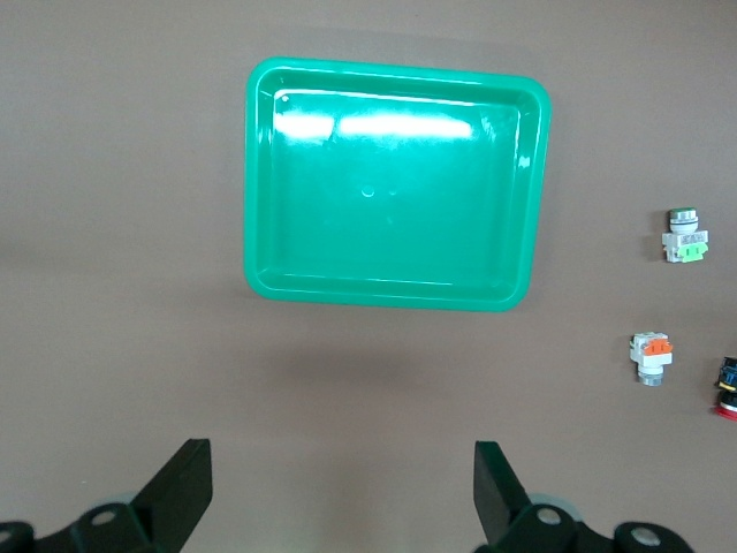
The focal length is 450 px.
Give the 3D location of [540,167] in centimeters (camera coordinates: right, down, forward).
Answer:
(18.8, -12.7, 49.5)

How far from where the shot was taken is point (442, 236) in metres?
0.535

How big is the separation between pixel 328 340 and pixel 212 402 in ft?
0.559

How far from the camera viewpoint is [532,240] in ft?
1.682

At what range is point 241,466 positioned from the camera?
58.6 cm

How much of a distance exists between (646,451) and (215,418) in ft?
1.904

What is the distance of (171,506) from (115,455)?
0.560 metres

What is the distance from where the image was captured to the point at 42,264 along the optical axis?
524 millimetres

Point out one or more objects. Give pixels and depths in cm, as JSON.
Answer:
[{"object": "green-faced", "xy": [684, 235], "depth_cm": 52.3}, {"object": "green tray", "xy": [392, 196], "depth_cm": 52.3}]

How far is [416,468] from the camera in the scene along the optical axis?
59.6 cm

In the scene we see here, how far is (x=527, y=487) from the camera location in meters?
0.609

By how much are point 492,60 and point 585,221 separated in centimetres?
21.9

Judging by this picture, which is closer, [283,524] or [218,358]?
[218,358]

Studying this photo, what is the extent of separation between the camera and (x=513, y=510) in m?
0.113

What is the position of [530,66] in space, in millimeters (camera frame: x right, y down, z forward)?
(179, -244, 501)

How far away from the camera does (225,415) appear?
57.1cm

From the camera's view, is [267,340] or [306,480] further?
[306,480]

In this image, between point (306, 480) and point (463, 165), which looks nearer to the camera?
point (463, 165)
